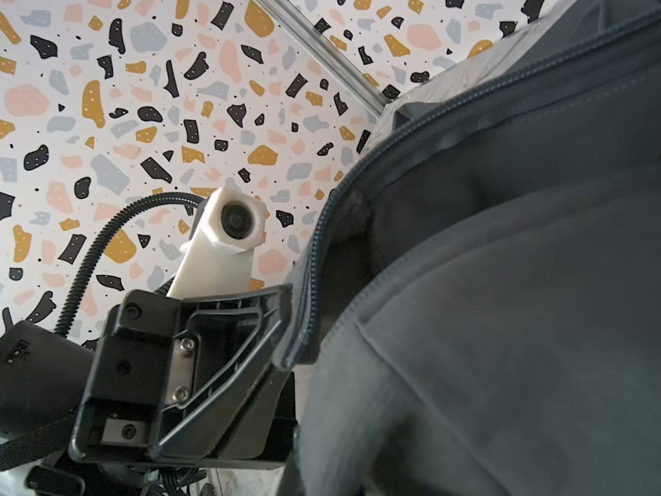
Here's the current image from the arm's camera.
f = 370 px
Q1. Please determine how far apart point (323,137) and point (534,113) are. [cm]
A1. 74.4

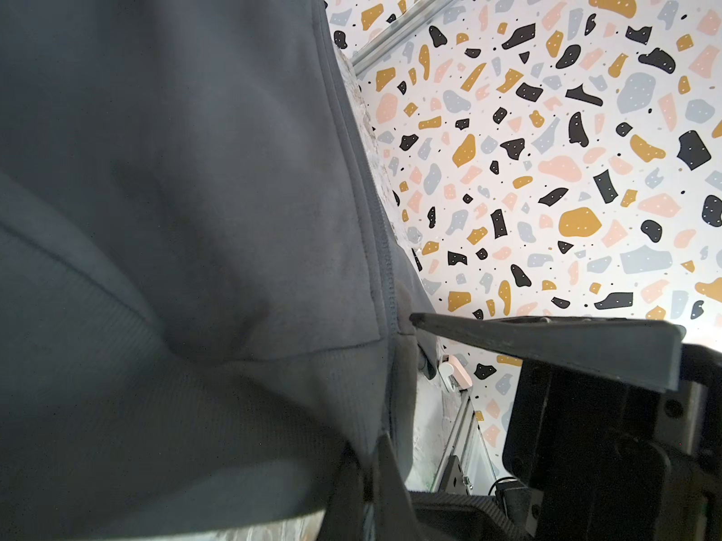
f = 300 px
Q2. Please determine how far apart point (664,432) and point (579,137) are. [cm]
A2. 62.9

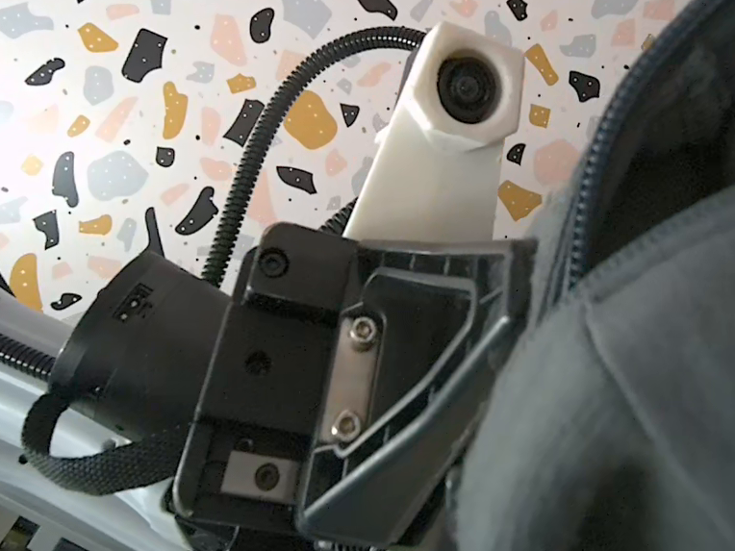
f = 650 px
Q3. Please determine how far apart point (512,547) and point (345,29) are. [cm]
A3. 70.9

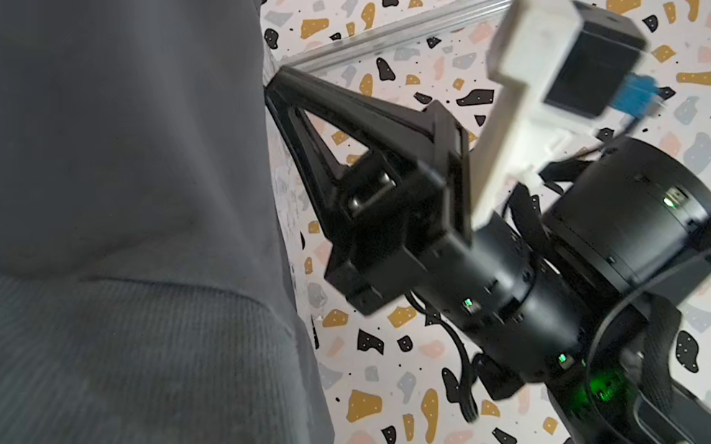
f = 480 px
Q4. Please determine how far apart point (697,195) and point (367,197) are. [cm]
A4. 15.7

